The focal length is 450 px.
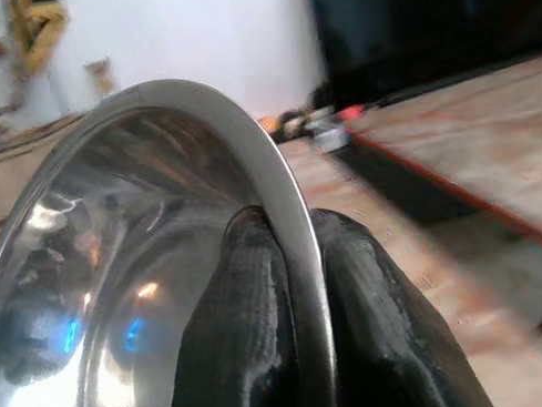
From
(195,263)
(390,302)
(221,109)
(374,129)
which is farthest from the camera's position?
(374,129)

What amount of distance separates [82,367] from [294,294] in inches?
5.19

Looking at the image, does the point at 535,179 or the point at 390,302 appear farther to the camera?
the point at 535,179

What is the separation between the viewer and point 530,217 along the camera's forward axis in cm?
44.9

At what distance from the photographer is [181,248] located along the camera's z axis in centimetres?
15.7

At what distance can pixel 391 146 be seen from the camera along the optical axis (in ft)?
2.633

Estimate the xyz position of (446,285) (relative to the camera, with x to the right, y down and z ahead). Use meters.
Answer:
(0.145, 0.068, 0.379)

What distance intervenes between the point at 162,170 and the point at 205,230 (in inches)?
0.98

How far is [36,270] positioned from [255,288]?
138mm

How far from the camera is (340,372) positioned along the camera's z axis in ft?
0.212

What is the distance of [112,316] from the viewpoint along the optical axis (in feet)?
0.557

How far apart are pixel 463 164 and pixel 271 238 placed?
1.969 feet

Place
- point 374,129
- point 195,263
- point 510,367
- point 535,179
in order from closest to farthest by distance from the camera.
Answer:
1. point 195,263
2. point 510,367
3. point 535,179
4. point 374,129

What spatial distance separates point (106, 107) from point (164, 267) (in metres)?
0.060

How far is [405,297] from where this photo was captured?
0.065 m

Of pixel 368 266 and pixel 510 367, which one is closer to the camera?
pixel 368 266

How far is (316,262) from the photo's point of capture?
0.237 ft

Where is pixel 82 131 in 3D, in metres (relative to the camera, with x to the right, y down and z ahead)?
(-0.063, -0.024, 0.145)

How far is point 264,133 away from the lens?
3.64 inches

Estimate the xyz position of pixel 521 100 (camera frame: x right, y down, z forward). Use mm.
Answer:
(464, -192, 849)

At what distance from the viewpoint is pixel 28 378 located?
16.3cm

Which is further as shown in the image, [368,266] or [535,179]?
[535,179]

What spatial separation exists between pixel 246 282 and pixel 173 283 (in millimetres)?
98
